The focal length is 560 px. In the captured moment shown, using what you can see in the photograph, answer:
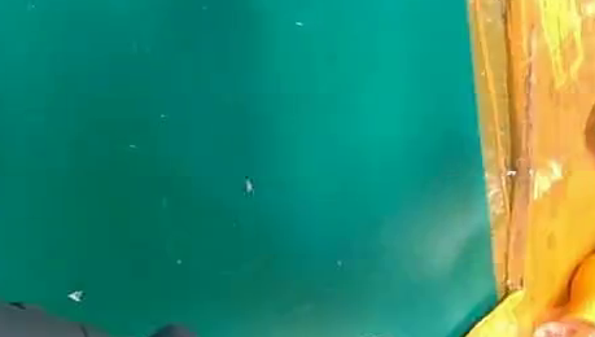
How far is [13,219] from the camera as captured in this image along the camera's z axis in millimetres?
187

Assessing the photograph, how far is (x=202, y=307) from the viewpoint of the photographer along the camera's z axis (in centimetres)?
24.8

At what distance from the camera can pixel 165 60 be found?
0.688ft

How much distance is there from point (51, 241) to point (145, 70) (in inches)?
2.80

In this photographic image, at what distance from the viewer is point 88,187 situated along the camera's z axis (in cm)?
20.1

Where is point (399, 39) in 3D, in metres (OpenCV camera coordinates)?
(0.050, -0.063, 0.286)

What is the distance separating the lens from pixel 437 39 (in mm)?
304

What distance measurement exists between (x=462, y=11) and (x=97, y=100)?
0.203 meters

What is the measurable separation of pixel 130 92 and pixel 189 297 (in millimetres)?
94

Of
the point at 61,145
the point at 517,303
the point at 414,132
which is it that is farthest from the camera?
the point at 517,303

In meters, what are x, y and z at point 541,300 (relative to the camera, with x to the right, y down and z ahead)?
(0.198, 0.108, 0.460)

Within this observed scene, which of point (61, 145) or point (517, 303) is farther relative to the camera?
point (517, 303)

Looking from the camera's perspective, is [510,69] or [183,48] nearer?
[183,48]

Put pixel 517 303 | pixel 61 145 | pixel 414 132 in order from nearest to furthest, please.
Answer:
pixel 61 145
pixel 414 132
pixel 517 303

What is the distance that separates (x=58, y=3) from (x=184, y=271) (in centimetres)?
11.6

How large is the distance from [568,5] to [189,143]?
0.274 metres

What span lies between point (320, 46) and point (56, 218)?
0.134 meters

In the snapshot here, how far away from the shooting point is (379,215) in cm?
31.2

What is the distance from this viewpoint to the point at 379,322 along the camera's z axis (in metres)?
0.337

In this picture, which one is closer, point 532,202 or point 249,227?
point 249,227

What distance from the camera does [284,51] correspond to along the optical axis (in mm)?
243

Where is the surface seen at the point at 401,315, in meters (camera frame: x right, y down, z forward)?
(0.065, 0.093, 0.350)

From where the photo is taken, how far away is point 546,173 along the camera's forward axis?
1.345 ft
